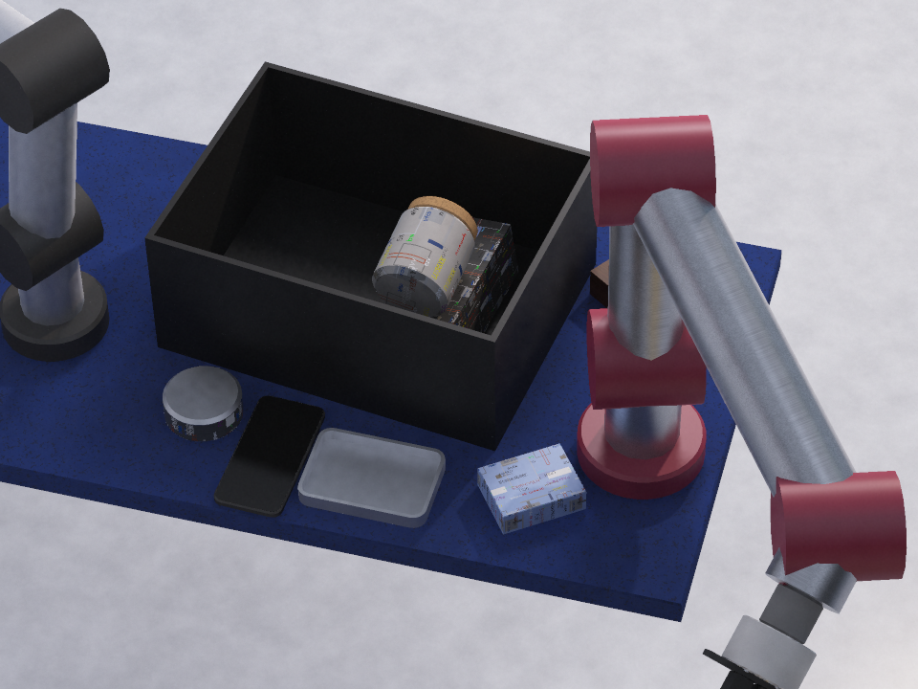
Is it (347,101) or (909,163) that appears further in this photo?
(909,163)

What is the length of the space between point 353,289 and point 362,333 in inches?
8.53

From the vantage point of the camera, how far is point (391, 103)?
3.393 meters

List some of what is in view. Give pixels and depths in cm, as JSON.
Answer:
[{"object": "tray", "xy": [372, 477], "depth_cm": 323.9}, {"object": "jar", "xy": [426, 256], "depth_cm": 323.5}]

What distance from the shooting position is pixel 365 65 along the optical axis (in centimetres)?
473.0

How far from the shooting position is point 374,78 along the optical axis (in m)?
4.709

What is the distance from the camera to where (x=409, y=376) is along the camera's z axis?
127.40 inches

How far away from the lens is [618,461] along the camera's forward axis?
320.9 cm

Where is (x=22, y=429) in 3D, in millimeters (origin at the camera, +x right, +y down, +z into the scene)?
(-468, 91, 3295)

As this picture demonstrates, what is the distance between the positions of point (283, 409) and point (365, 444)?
0.101 meters

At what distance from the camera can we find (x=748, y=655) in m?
2.845

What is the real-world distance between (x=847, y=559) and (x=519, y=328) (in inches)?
20.60

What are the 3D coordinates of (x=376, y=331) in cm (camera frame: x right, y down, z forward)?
(-8.6, -1.3, 320.6)

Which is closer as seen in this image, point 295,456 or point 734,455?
point 295,456

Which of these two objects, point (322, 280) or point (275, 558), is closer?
point (322, 280)

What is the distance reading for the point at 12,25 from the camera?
309.8 centimetres

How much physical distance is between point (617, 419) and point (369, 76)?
1.635 metres

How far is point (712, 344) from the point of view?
9.559 feet
